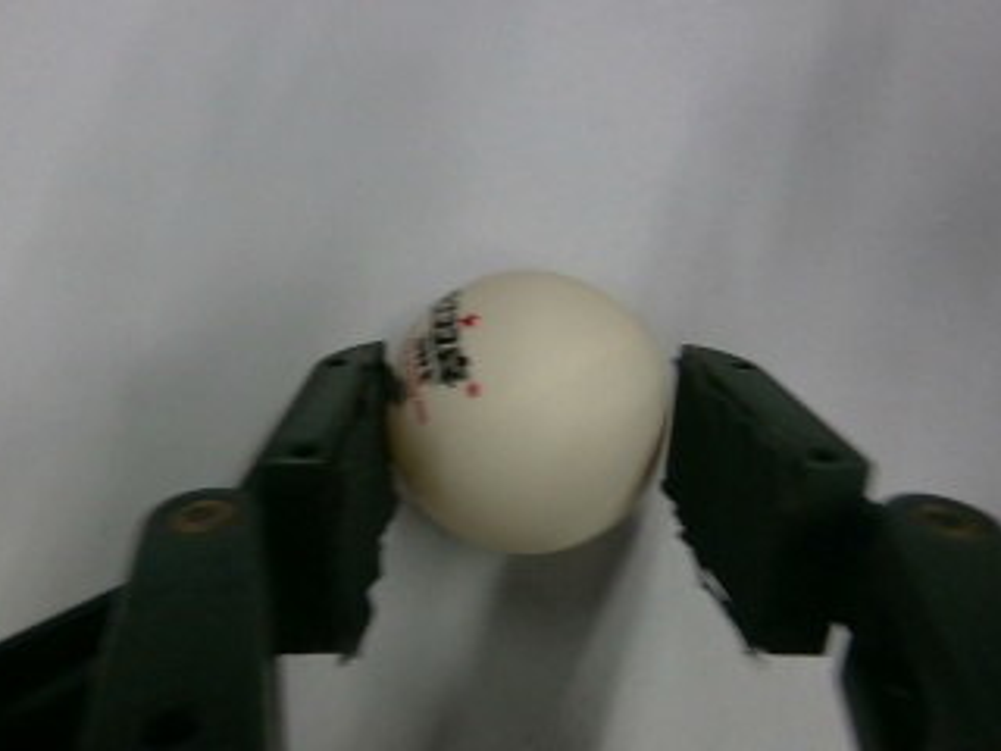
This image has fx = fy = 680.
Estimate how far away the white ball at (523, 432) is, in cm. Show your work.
Physical size ~ 3.7 cm
Opposite edges: (504, 548), (550, 273)
Size in the image = sqrt((550 - 504)**2 + (548 - 273)**2) = 279 px
Distance from the camera = focal length * physical size / size in the image = 680 * 3.7 / 279 = 9.0 cm
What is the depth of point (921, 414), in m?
0.124
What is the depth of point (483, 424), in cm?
8.3
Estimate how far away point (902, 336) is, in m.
0.126
